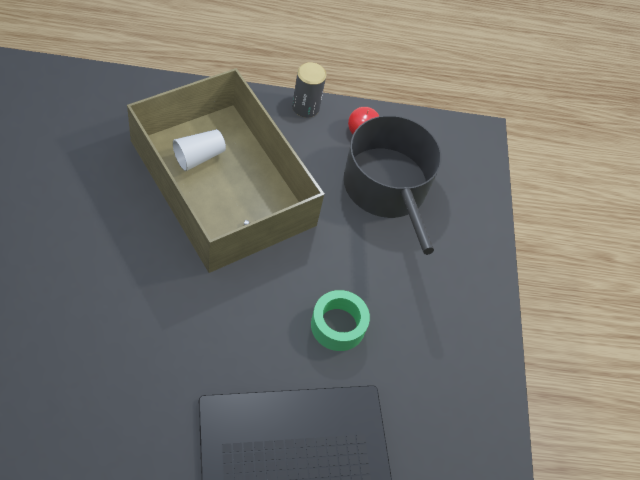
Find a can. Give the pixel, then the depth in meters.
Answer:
(308, 89), 1.810 meters

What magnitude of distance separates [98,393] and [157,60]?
1.639 meters

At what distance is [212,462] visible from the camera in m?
1.428

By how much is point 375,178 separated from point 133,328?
63.7 cm

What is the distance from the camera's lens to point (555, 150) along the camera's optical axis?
9.365ft

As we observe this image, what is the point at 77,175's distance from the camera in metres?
1.724

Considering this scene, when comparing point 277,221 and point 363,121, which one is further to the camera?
point 363,121

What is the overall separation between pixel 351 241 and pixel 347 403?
14.60 inches

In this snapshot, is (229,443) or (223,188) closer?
(229,443)

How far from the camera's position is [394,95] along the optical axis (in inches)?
113.82

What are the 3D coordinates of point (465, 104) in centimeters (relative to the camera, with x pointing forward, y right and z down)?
(291.4, 52.8, -49.2)

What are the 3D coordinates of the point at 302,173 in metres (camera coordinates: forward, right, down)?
(1.682, -0.037, -0.139)

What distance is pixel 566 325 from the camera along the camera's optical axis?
8.129ft

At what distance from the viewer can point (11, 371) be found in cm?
147.8

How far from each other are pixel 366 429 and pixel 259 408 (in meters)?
0.203

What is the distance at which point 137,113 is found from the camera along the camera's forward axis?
5.652 ft

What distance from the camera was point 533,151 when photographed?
2.838 metres

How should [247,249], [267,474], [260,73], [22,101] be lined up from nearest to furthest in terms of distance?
1. [267,474]
2. [247,249]
3. [22,101]
4. [260,73]
